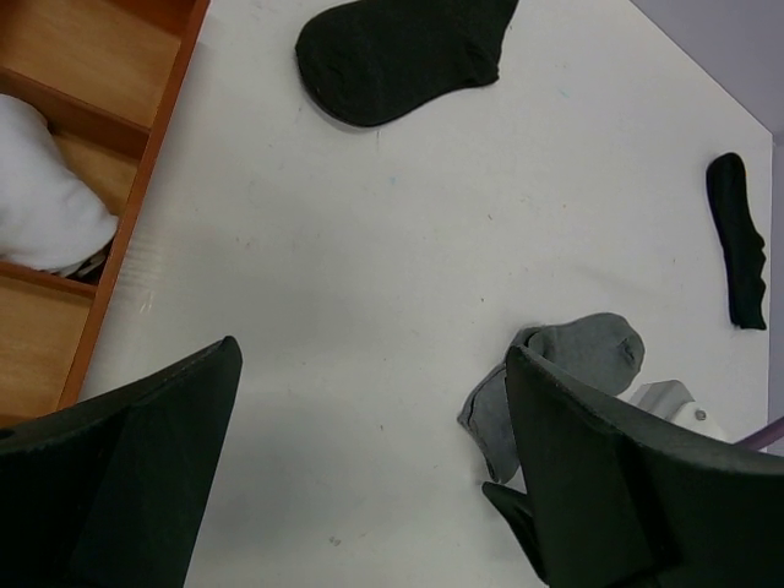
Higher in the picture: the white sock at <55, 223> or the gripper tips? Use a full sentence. The white sock at <55, 223> is higher in the picture.
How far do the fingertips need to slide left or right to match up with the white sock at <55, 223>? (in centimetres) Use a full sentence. The lateral offset of the white sock at <55, 223> from the gripper fingertips is 14.5 cm left.
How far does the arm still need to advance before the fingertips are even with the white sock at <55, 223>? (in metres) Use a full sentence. Along where the gripper points, the separation between its tips and the white sock at <55, 223> is 0.077 m.
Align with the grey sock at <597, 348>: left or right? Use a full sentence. Relative to my fingers, the grey sock at <597, 348> is on my right.
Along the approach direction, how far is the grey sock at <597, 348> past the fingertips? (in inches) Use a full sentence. Only counting the approach direction, the grey sock at <597, 348> is forward of the fingertip plane by 7.8 in.
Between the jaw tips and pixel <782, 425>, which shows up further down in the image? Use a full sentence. Pixel <782, 425> is further down in the image.
